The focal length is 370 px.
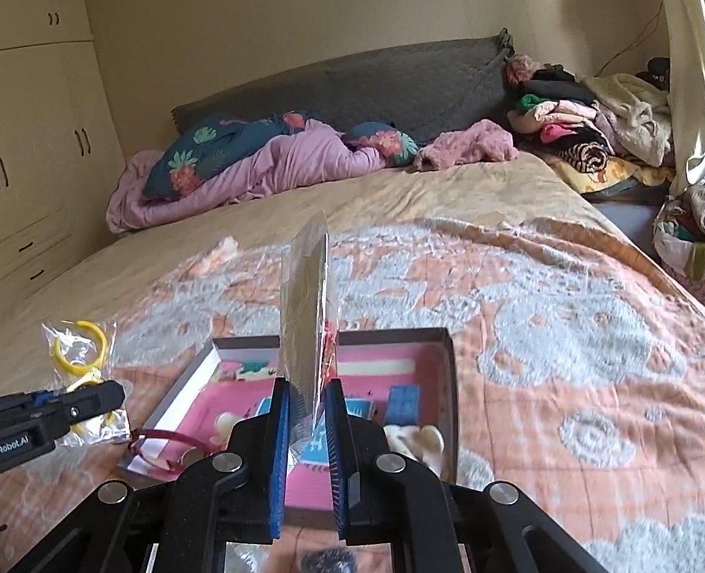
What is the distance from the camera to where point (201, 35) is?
198.3 cm

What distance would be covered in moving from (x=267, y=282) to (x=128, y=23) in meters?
2.884

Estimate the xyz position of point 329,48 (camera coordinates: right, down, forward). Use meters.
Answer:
(-0.094, -1.452, 1.922)

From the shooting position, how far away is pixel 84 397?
0.517 feet

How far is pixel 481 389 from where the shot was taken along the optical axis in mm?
350

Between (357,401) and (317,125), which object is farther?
(317,125)

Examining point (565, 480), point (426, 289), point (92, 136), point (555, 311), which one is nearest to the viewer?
point (565, 480)

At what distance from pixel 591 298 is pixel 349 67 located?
1905 mm

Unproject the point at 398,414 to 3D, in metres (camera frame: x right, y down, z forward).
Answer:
(0.043, 0.112, 0.312)

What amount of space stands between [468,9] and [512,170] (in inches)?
51.69

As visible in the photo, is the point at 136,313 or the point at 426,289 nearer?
the point at 426,289

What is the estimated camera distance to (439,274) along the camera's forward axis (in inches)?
23.65

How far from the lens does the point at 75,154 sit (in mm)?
2035

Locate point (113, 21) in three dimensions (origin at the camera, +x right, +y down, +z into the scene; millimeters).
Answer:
(-1835, -2207, 1949)

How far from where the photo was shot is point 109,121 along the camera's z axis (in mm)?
2335

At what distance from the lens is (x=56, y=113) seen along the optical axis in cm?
180.7

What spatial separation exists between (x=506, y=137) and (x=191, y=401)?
1392 mm

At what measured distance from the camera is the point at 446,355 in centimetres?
38.5

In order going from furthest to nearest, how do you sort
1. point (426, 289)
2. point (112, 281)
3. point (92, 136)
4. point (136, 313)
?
point (92, 136) > point (112, 281) > point (136, 313) > point (426, 289)

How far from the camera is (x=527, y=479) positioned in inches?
9.54

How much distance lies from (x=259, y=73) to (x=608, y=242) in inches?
88.39

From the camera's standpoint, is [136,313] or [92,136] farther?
[92,136]

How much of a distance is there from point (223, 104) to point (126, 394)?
2.169m
